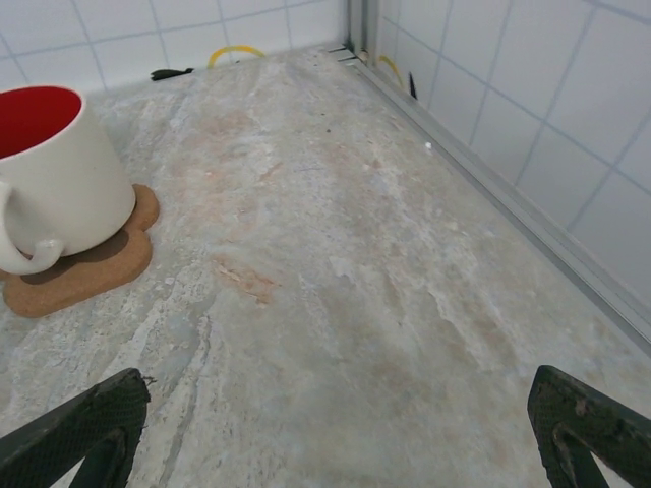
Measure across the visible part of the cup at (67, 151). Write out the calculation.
Real size: about 10.5 cm
Endpoints: (67, 88), (67, 254)
Size in the image = 254 - 88 = 166 px
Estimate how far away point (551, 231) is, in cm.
29.1
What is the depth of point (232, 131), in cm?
36.6
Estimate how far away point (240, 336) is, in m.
0.230
